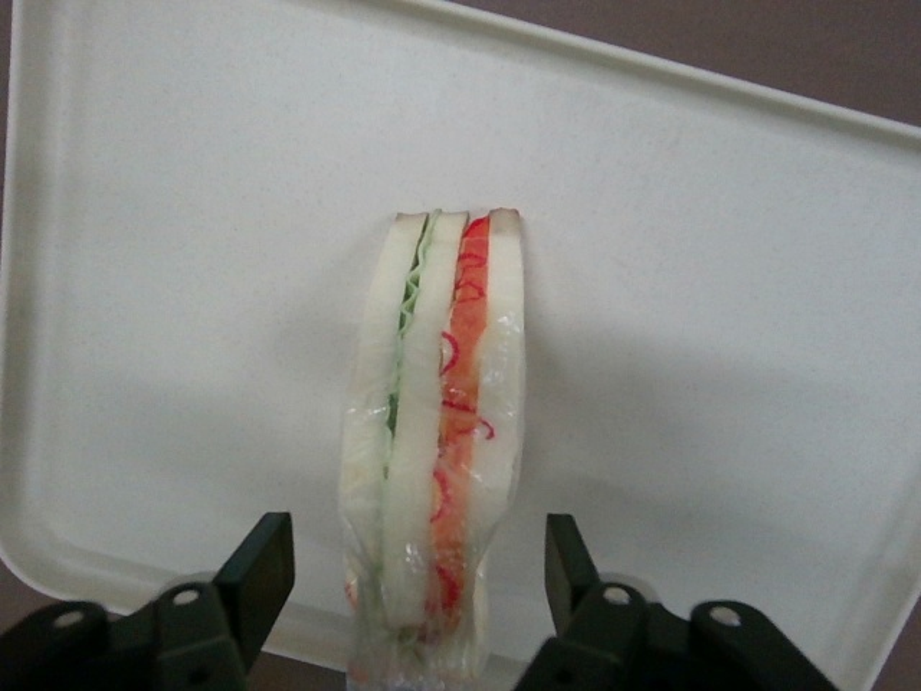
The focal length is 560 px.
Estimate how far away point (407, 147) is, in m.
0.203
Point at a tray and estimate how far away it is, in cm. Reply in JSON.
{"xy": [173, 259], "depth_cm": 21.7}
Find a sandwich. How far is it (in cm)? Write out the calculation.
Pixel: (433, 446)
Edge pixels: (341, 443), (522, 456)
Apparent span = √((522 - 341)² + (456 - 443)²) = 181 px
Physical span ≈ 5.1 cm
Depth = focal length × physical span / apparent span = 560 × 5.1 / 181 = 15.8 cm
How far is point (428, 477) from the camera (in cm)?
14.9
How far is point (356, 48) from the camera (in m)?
0.196
